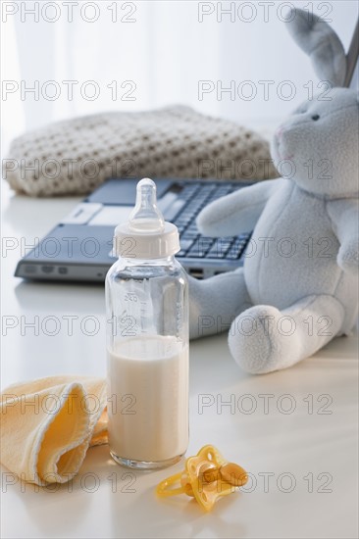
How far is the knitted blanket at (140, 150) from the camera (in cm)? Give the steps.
Edge pixels: (3, 164), (267, 142)
True size ≈ 32.8 cm
Size in pixels = √((267 - 3)² + (164 - 142)²) = 265 px
Focal length ≈ 1620 px
Depth = focal length · true size / size in pixels = 1620 · 32.8 / 265 = 200.5 cm
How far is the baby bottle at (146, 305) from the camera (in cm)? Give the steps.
Edge pixels: (148, 177), (146, 469)
True size ≈ 21.2 cm
Size in pixels = √((148 - 146)² + (469 - 177)²) = 292 px
Depth = focal length · true size / size in pixels = 1620 · 21.2 / 292 = 117.6 cm
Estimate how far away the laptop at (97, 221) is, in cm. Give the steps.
Edge pixels: (22, 258), (244, 256)
True size ≈ 22.0 cm
Size in pixels = √((244 - 22)² + (258 - 256)²) = 222 px
Depth = focal length · true size / size in pixels = 1620 · 22.0 / 222 = 160.5 cm
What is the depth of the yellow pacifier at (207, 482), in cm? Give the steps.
Edge pixels: (159, 497), (218, 451)
True size ≈ 5.4 cm
Size in pixels = √((218 - 159)² + (497 - 451)²) = 75 px
Depth = focal length · true size / size in pixels = 1620 · 5.4 / 75 = 116.6 cm
